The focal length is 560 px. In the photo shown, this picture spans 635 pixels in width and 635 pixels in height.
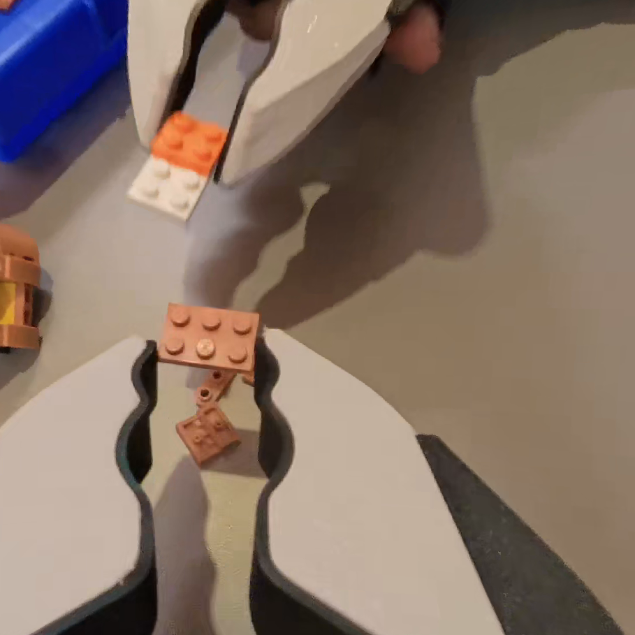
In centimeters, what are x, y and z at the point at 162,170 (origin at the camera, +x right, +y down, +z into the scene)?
(-4.1, -3.6, 14.2)

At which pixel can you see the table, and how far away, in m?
(552, 436), 0.199 m

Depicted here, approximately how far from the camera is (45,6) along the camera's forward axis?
215 millimetres

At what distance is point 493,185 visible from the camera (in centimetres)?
25.3

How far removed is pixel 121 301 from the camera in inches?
8.34

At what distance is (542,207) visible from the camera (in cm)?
24.9

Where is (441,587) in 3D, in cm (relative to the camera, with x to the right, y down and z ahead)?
(1.4, 3.4, 7.1)

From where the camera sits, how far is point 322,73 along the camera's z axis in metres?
0.15

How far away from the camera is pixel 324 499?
3.21 inches

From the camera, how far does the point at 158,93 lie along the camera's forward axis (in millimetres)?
148

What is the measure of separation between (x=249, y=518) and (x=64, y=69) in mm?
195

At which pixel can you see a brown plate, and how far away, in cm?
(210, 337), 14.1 cm

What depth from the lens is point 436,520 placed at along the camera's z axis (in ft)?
0.27
